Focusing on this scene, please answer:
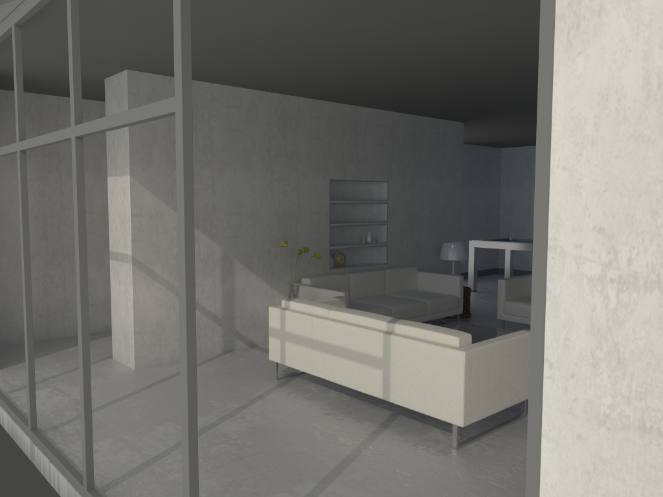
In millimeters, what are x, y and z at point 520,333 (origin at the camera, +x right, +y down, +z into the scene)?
(1205, 544, 3667)

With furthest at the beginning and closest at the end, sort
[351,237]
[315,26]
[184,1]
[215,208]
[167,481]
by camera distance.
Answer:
1. [351,237]
2. [215,208]
3. [315,26]
4. [167,481]
5. [184,1]

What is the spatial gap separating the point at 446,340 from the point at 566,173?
2588 mm

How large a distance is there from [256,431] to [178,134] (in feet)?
7.48

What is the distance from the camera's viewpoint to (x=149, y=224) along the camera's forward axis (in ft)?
16.0

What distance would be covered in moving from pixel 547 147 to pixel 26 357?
3403mm

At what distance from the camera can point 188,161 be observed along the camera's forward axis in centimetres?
186

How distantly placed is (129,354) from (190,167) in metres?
3.52

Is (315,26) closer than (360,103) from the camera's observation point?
Yes

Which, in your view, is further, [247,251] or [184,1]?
[247,251]

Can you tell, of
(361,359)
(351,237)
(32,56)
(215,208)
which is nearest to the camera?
(361,359)

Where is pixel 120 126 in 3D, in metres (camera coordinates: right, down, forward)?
(-0.83, -0.48, 2.24)

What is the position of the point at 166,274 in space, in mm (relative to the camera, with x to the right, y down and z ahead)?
(-1446, 229, 5018)

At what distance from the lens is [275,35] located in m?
3.72

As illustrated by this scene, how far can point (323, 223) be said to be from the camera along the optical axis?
20.3 feet

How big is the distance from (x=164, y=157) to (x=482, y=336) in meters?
3.27

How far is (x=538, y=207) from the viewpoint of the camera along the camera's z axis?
0.95 meters

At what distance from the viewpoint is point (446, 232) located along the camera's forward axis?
7.65 m

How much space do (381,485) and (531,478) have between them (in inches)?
82.1

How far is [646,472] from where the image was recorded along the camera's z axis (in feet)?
2.74

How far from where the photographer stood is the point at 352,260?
268 inches

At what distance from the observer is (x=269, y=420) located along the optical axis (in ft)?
12.3

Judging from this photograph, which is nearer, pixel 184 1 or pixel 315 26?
pixel 184 1
